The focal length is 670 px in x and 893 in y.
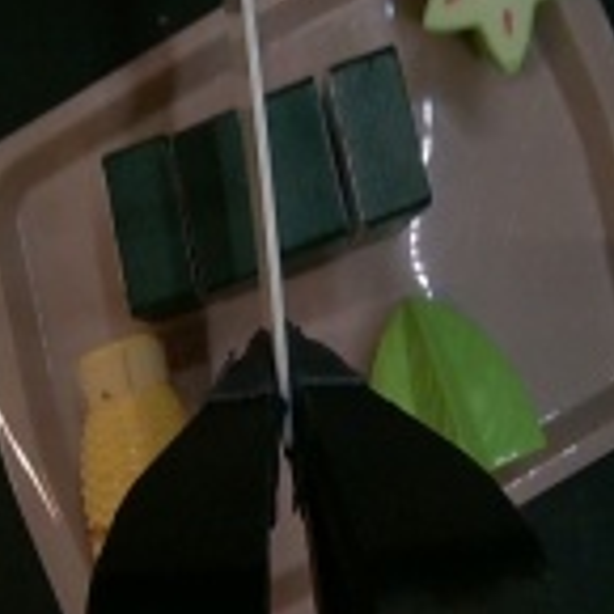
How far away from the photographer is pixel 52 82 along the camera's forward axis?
225mm

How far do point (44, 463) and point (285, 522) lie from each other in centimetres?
8.1

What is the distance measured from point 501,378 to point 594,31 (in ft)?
0.297

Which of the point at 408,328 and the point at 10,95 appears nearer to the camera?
the point at 408,328

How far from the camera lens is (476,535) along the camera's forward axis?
78 mm

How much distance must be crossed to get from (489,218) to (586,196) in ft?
0.106

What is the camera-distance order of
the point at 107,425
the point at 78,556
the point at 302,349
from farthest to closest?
the point at 78,556
the point at 107,425
the point at 302,349

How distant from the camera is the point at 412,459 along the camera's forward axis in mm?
94

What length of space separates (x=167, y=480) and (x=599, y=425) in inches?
6.75

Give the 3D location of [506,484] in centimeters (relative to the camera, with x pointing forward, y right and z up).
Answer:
(21.6, 6.3, -4.2)

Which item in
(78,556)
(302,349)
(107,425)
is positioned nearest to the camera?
(302,349)

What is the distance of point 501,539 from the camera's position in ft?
0.255

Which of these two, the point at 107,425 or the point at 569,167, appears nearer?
the point at 107,425

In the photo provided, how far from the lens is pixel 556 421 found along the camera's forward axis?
0.224 m

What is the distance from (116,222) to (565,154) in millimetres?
146

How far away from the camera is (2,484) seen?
21.9cm

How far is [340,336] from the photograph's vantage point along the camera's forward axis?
222mm

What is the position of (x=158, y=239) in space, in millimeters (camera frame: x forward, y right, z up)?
(185, -42, 14)

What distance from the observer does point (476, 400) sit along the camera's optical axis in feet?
0.642

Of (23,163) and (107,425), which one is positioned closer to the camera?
(107,425)

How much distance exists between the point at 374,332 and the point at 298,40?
78mm

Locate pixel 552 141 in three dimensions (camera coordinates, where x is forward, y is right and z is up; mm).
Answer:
(228, 81, 41)

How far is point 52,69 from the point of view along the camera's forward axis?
225 mm
